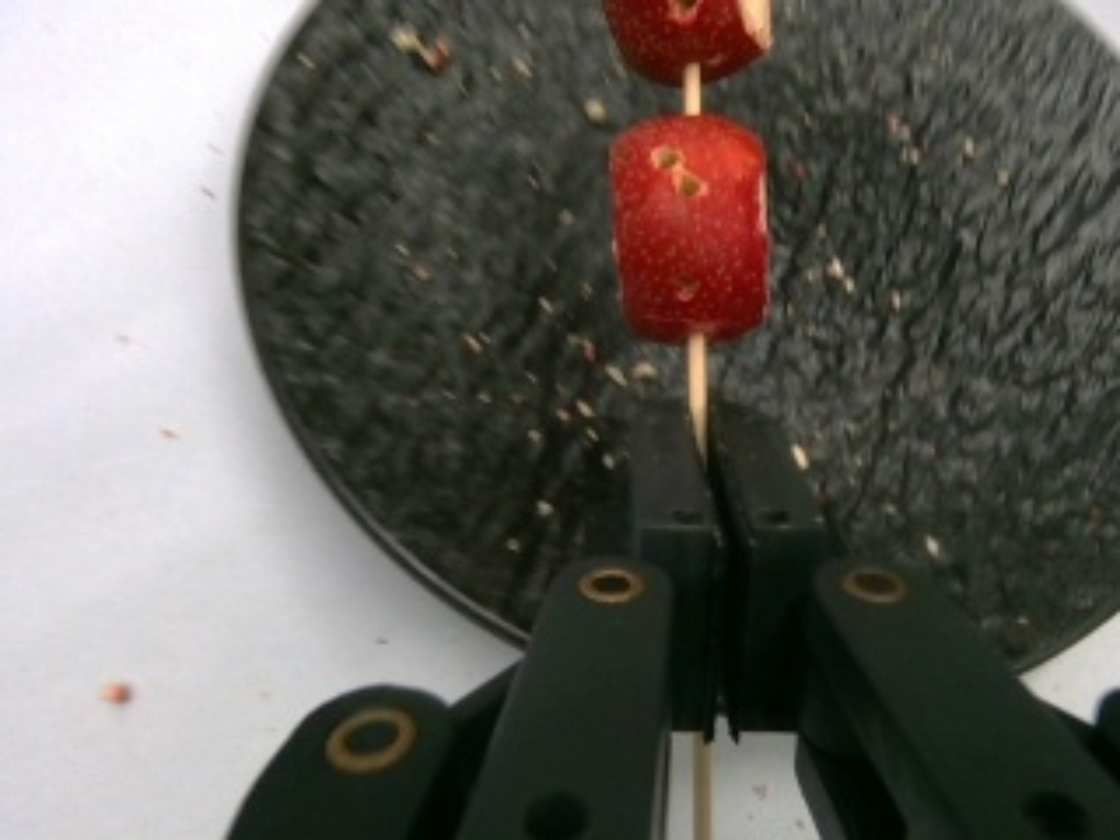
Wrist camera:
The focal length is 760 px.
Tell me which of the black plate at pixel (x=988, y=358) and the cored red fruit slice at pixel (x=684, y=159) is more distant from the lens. the black plate
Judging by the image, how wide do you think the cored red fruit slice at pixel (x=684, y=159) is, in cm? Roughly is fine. 2 cm
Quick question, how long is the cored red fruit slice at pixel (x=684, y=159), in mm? 26 mm
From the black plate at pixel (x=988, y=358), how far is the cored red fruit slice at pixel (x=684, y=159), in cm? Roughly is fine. 10 cm
